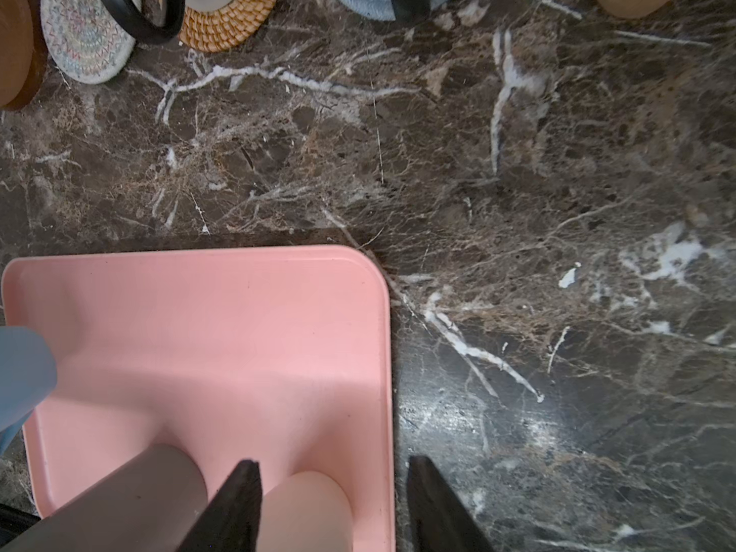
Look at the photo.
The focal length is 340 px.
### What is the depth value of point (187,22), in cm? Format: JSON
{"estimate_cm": 23.3}

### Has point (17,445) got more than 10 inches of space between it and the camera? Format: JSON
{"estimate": true}

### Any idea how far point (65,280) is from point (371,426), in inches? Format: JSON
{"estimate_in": 12.0}

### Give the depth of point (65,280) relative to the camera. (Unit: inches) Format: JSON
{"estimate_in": 11.4}

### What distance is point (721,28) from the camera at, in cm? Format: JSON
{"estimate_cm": 17.6}

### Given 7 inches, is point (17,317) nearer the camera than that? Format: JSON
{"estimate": false}

